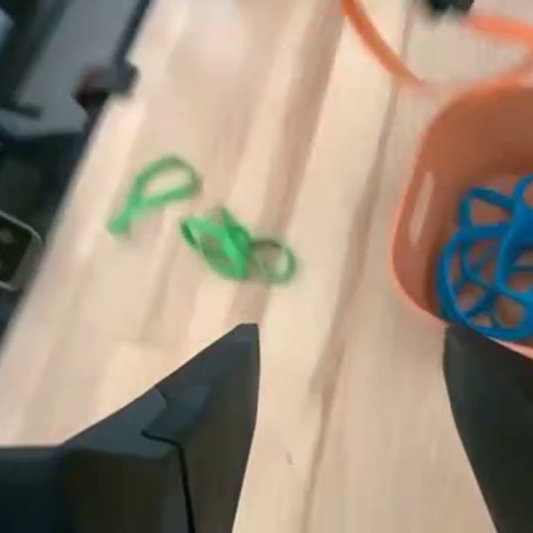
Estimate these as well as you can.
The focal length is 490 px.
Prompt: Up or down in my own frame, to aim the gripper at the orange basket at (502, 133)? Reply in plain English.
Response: For pointing at the orange basket at (502, 133), the required vertical shift in the end effector's frame is up.

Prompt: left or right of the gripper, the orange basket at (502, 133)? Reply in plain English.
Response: To bring the tool in line with the orange basket at (502, 133), nudge it right.

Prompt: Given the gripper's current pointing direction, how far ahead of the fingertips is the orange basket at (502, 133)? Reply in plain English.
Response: The forward distance from the fingertips along the gripper's pointing direction to the orange basket at (502, 133) is 12.5 cm.

